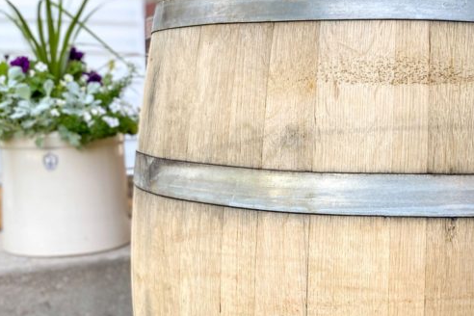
> Of the wooden rain barrel and the white ceramic planter at pixel 64,197, which lies nearer to the camera?
1) the wooden rain barrel
2) the white ceramic planter
1)
> Based on this photo, what's the distance between the white ceramic planter at pixel 64,197 and the wooden rain barrel at pixel 370,238?
1) 1.40m
2) 0.85m
3) 2.28m
2)
> Tell me how far into the scene point 412,294 sits, measured from the camera.
1) 3.68m
2) 0.64m
3) 2.05m
4) 1.15m
4)
> Does point 112,240 or point 328,104 sit farther from the camera?
1) point 112,240
2) point 328,104
1)
> What's the depth to point 219,225?
1) 1.20m
2) 0.78m
1)
